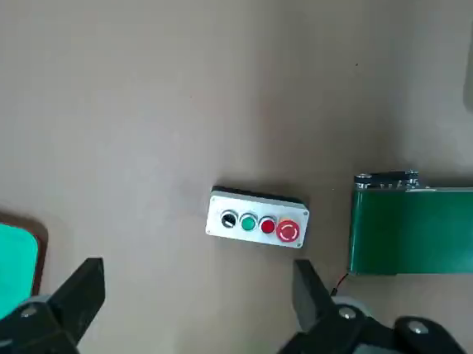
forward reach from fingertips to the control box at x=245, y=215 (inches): 15
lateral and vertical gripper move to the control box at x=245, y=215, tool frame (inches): right 2, then down 4
